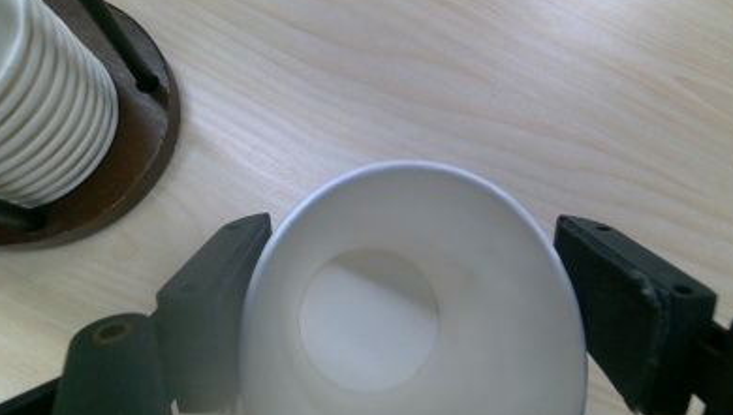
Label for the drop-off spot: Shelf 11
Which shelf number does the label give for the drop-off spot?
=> Shelf 11
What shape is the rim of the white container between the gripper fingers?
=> Round
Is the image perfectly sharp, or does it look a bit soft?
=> The image looks a bit soft and lacks fine detail.
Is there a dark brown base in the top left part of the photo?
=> Yes, a dark brown base is in the top left part.
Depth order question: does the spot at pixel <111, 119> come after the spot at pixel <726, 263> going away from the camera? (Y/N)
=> N
